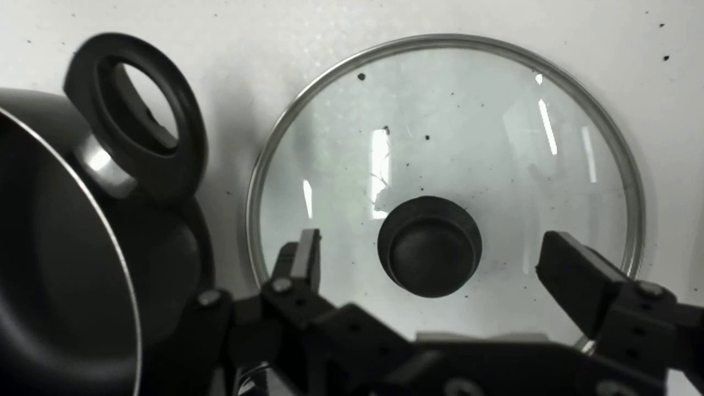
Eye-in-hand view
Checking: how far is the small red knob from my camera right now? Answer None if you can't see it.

None

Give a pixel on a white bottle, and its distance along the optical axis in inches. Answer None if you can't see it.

None

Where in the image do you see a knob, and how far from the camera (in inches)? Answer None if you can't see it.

[432, 256], 9.0 inches

